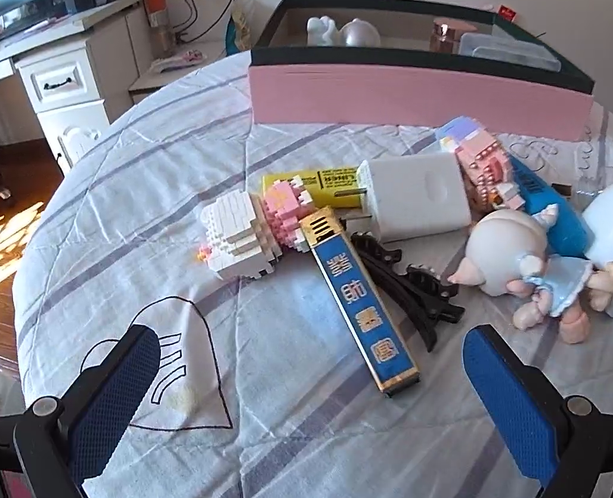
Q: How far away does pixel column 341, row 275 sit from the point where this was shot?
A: 13.8 cm
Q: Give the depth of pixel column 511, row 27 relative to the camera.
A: 33.0 cm
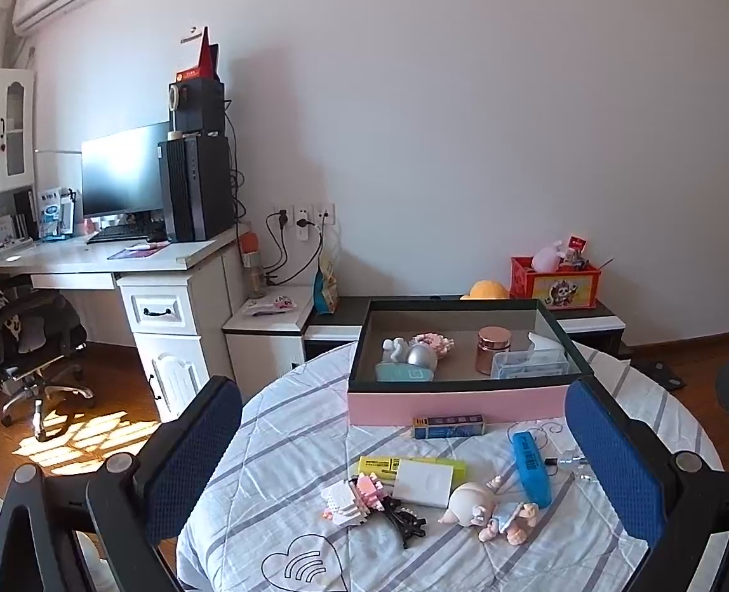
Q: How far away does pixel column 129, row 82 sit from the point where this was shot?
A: 142.6 cm
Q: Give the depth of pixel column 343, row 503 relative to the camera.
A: 29.8 cm
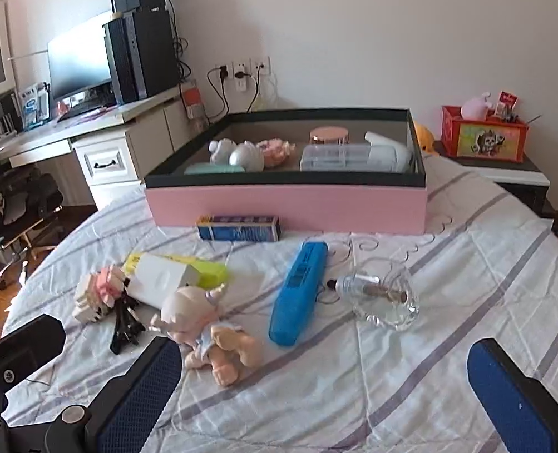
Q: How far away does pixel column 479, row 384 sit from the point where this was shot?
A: 8.6 cm
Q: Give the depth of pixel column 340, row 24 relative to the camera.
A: 122.2 cm
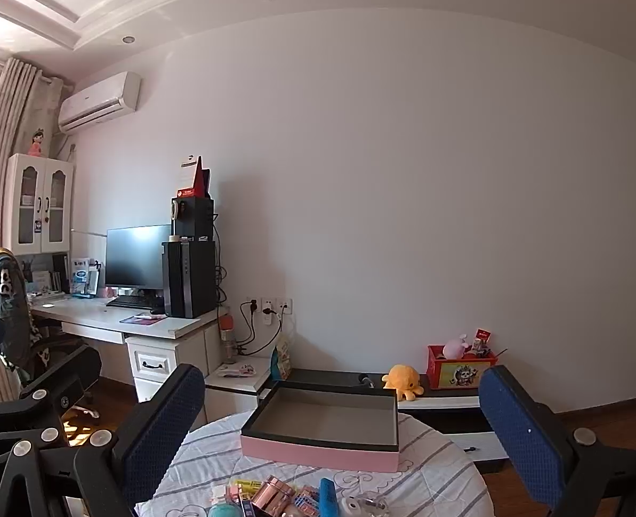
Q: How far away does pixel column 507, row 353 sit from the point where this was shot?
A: 156.4 cm
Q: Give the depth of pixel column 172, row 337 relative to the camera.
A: 127.4 cm
